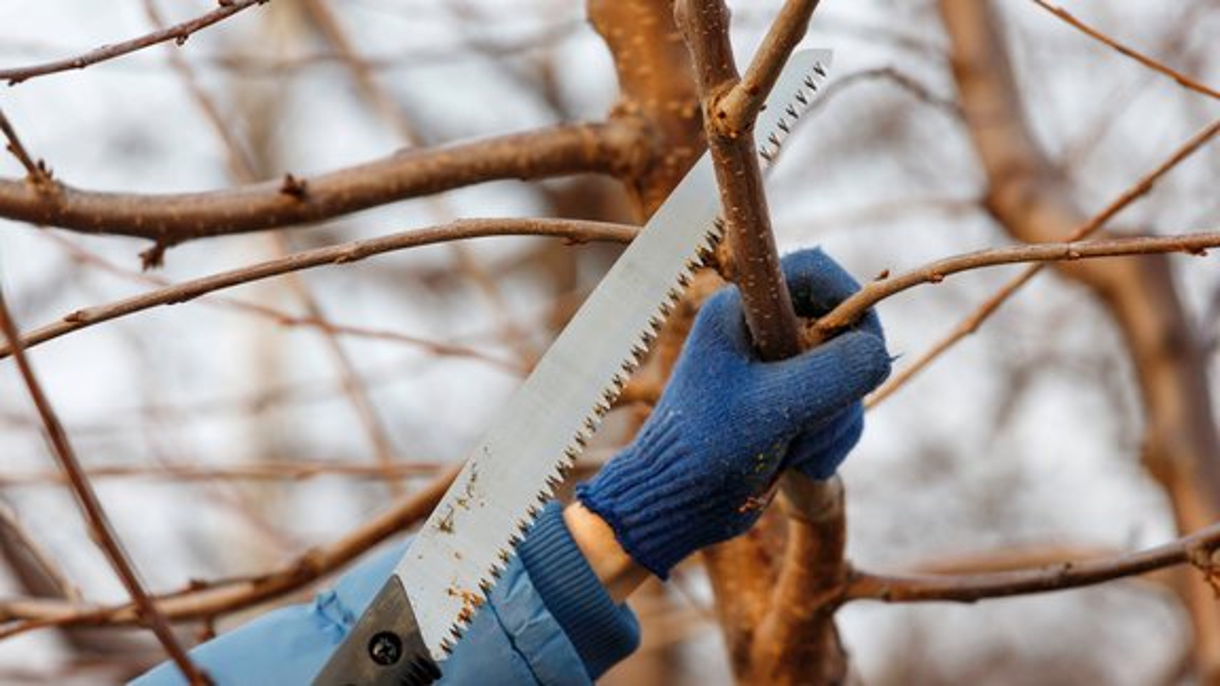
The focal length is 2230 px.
What does the knitted cuff at (577, 596) measure lengthwise?
Answer:
Approximately 0.072 metres.
Camera distance of the blue glove?
Answer:
Maybe 0.944 metres.
